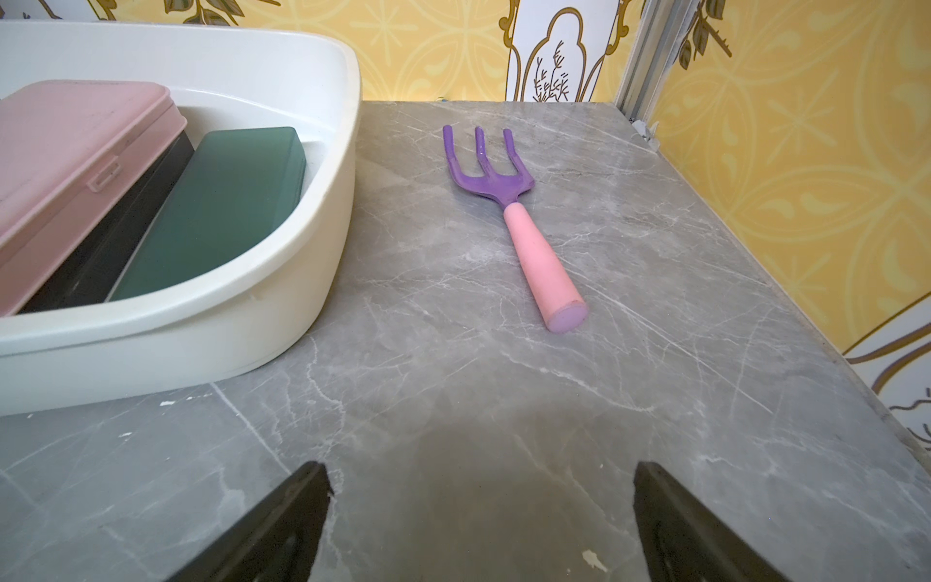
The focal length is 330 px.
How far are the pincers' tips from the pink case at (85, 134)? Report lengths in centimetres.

Estimated at 28.9 cm.

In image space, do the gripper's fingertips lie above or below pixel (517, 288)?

The gripper's fingertips appear below pixel (517, 288) in the 2D image.

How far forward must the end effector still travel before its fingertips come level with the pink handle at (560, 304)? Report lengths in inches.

4.1 in ahead.

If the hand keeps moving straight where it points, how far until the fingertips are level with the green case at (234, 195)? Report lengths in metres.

Something like 0.159 m.

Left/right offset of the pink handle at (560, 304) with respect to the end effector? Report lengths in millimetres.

Best guess: 50 mm to the right.

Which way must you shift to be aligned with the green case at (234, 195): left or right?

My answer: left.

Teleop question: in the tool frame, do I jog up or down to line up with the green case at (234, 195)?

You'd move up.

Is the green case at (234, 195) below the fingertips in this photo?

No.

